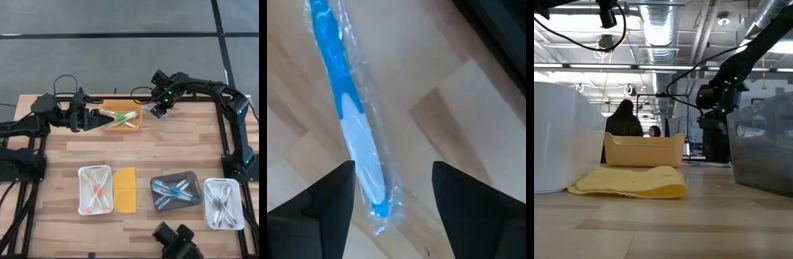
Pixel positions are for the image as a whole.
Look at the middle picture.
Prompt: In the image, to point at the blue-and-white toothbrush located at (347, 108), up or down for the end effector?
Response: up

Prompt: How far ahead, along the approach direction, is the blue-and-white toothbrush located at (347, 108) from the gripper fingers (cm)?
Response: 1.5

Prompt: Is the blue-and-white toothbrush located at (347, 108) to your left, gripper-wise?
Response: Yes.

